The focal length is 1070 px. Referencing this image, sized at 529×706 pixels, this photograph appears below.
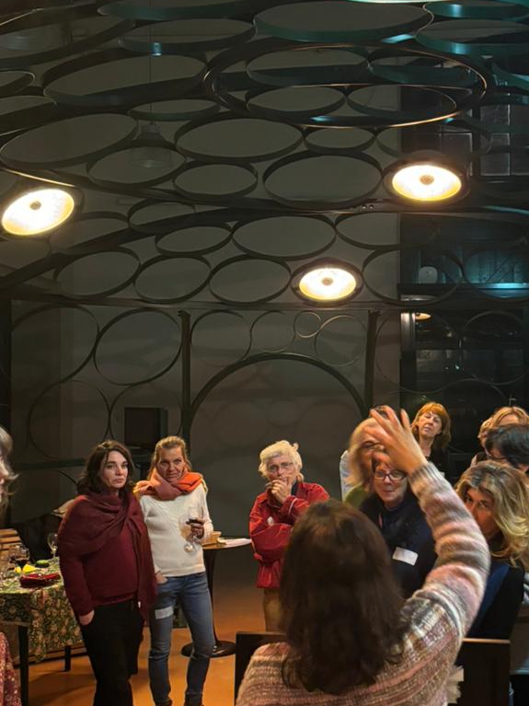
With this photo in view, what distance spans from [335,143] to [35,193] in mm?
4178

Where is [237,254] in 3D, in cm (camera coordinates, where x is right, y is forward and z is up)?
(-25, 1077, 98)

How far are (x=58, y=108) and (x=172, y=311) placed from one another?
4702 millimetres

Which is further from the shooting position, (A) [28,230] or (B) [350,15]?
(B) [350,15]

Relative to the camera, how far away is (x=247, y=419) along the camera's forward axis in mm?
11138

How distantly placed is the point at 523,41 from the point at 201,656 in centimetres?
363

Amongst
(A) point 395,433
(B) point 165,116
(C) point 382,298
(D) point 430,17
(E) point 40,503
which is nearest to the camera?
(A) point 395,433

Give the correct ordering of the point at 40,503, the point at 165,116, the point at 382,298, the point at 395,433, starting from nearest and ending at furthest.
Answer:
the point at 395,433, the point at 165,116, the point at 382,298, the point at 40,503

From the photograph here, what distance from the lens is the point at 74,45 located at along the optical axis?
14.3 feet

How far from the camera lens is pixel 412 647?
6.30 ft

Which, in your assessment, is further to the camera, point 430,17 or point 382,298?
point 382,298

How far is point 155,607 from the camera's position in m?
5.82

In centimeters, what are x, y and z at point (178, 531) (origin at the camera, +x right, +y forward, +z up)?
(-46, 590, -97)

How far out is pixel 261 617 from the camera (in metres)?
8.76

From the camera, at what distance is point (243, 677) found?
220cm

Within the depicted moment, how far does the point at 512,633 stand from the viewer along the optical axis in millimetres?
3522

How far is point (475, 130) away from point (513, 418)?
163 centimetres

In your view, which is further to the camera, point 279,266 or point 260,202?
point 279,266

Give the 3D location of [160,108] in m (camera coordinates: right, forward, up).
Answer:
(-1.01, 10.65, 2.41)

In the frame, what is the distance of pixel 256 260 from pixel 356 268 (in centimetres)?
189

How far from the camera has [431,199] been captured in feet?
19.5

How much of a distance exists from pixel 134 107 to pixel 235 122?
5490mm

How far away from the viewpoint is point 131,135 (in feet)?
19.0
